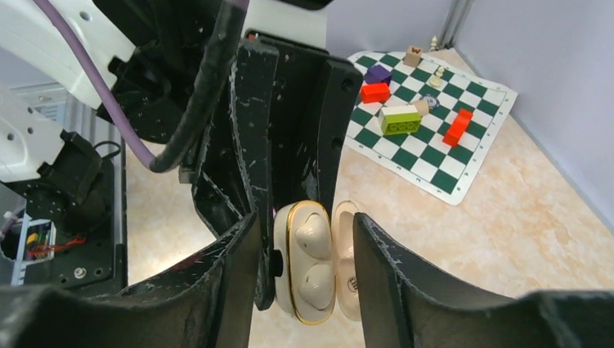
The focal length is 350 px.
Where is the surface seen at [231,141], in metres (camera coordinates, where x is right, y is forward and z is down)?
(-0.040, 0.191, -0.018)

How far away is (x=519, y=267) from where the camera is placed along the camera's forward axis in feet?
1.63

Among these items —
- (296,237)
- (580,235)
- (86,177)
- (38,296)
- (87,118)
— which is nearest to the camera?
(38,296)

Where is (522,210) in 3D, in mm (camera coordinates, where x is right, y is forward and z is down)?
(346, 553, 58)

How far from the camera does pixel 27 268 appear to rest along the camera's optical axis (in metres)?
0.46

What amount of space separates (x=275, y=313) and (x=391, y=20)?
644mm

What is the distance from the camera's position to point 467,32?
787mm

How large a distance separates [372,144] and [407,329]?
1.846 feet

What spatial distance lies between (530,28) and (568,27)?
0.08 meters

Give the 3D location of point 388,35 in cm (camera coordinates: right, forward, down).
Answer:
(18.7, 79.9, -31.5)

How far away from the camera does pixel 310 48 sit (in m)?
0.19

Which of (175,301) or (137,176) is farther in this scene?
(137,176)

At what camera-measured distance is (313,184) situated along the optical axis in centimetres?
18.7

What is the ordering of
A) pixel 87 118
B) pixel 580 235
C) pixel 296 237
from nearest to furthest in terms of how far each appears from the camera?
pixel 296 237, pixel 580 235, pixel 87 118

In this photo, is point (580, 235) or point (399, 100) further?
point (399, 100)

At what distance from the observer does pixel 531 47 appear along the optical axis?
25.25 inches

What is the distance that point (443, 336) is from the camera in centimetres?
4.9

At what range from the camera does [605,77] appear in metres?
0.53

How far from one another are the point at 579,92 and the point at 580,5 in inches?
5.35

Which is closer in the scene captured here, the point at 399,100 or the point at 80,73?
the point at 80,73

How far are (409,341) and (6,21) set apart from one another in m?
0.30

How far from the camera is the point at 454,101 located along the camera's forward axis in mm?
692

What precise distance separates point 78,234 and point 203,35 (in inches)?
15.11
